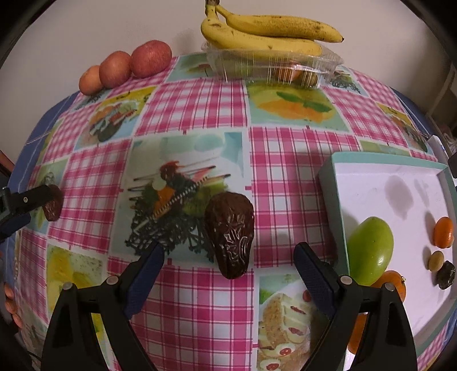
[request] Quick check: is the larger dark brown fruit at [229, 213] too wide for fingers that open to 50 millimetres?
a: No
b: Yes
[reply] a: No
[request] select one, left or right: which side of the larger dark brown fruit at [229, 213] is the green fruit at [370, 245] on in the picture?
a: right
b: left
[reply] a: right
